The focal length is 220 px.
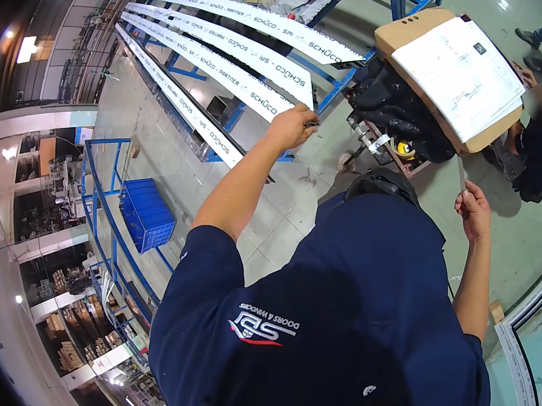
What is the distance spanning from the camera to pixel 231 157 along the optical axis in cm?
68.0

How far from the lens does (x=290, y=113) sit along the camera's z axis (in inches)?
18.62

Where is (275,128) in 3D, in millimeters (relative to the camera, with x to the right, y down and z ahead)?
(9, -164, 457)

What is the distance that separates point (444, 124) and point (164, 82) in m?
1.126

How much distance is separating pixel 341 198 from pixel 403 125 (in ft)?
0.975

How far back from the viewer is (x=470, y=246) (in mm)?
332

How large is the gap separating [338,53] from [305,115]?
0.217 metres

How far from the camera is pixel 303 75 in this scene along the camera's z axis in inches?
20.18

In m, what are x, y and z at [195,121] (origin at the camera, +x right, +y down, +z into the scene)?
(-0.288, -0.306, 0.734)

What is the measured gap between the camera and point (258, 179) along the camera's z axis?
0.431 meters

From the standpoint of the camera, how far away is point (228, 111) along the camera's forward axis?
2.326 ft

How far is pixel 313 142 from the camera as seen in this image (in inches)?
54.91

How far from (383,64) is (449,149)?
1.091 ft

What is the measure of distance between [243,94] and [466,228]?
738mm

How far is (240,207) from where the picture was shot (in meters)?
0.408

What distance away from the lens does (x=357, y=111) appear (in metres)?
0.589

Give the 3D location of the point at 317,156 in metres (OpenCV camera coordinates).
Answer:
(0.310, -0.313, 1.410)

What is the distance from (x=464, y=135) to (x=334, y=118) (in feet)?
3.293
